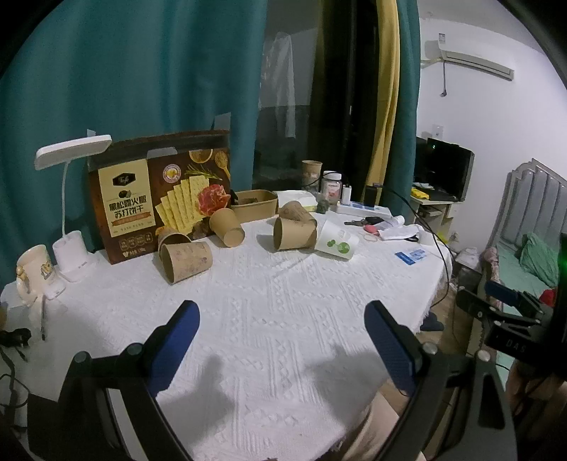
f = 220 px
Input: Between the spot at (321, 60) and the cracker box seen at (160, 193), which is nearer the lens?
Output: The cracker box seen at (160, 193) is nearer.
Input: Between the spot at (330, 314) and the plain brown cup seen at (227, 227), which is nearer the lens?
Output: The spot at (330, 314) is nearer.
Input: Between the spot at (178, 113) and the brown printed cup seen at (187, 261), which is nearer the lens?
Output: The brown printed cup seen at (187, 261) is nearer.
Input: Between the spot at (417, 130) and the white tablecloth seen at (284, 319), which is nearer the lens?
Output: The white tablecloth seen at (284, 319) is nearer.
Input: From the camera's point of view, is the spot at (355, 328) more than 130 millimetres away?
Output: Yes.
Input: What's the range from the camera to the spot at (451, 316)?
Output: Approximately 119.0 centimetres.
